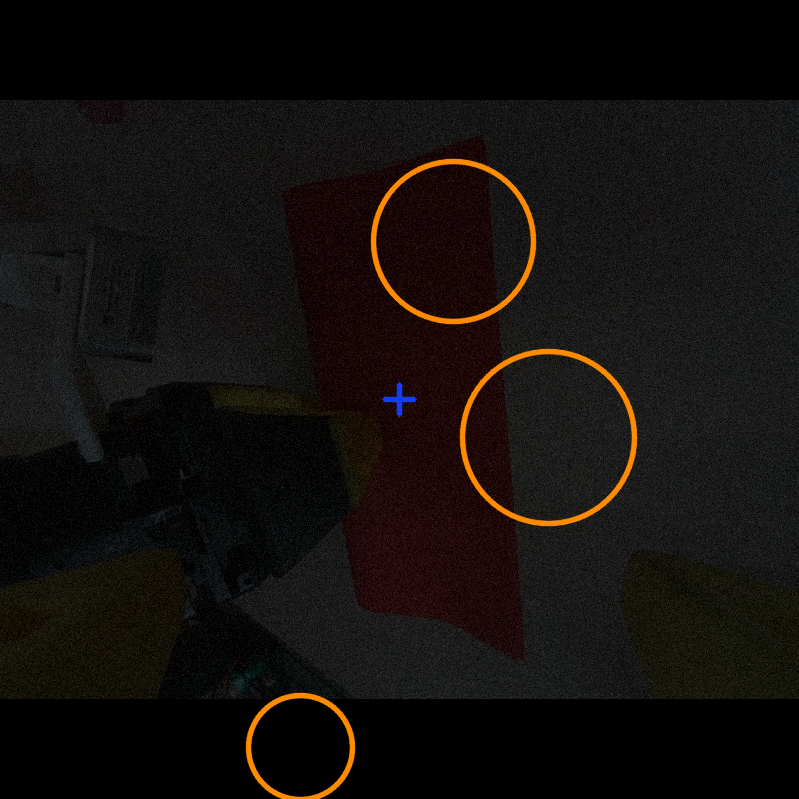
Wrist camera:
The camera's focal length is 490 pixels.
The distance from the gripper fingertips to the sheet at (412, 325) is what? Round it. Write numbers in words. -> Twelve centimetres
